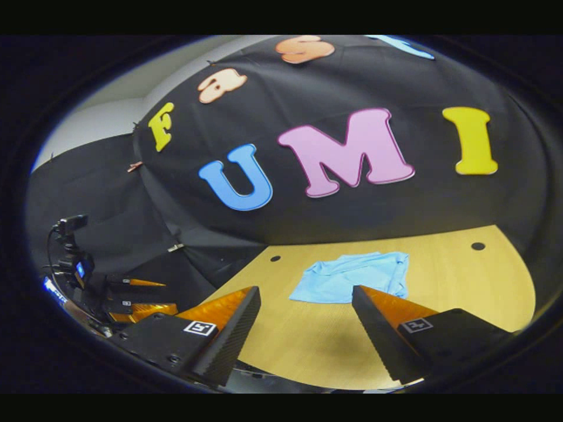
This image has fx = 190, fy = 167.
camera to point 406,101 distance pls
(in centimeters) Roughly is fine. Just the number. 37
If I'm looking through this camera, how far away is point 373,164 in centimeters? Roughly is fine. Just the number. 53
In terms of depth, which comes first from the camera: point 230,242 or point 348,171? point 348,171
Based on this photo, what's the distance between point 365,119 and point 373,164 in centimeters? Roughly is fine. Just the number. 17
